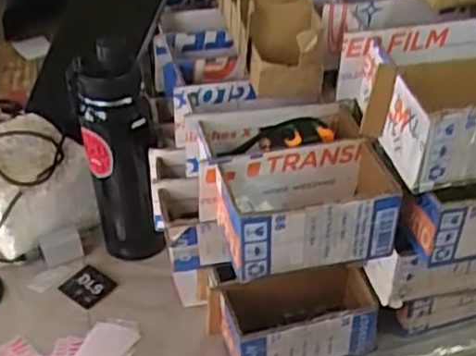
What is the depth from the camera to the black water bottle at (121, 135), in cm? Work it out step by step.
Edge pixels: (96, 41), (148, 258)
Real size across the line of sight ≈ 26.6 cm
Size in pixels = √((148 − 96)² + (258 − 41)²) = 223 px
Focal length ≈ 680 px
Distance from the camera = focal length × real size ÷ size in pixels = 680 × 26.6 ÷ 223 = 81.1 cm
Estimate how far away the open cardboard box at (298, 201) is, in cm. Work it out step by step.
Edge pixels: (217, 222), (401, 192)
Real size across the line of sight ≈ 17.8 cm
Size in pixels = √((401 − 217)² + (222 − 192)²) = 186 px
Distance from the camera = focal length × real size ÷ size in pixels = 680 × 17.8 ÷ 186 = 65.1 cm
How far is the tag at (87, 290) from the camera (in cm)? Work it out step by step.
Edge pixels: (58, 288), (117, 284)
Real size across the line of sight ≈ 7.3 cm
Size in pixels = √((117 − 58)² + (288 − 284)²) = 59 px
Distance from the camera = focal length × real size ÷ size in pixels = 680 × 7.3 ÷ 59 = 84.1 cm
